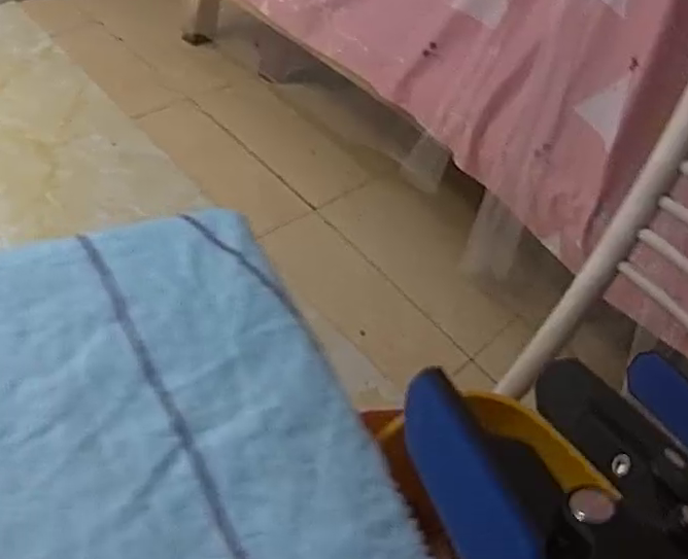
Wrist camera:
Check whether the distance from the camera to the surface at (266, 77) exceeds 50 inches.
Yes
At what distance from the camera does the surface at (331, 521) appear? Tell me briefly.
9.7 inches, roughly.
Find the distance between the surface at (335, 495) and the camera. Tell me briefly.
Estimated at 10.0 inches.
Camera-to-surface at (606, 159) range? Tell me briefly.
Somewhere near 45.3 inches.
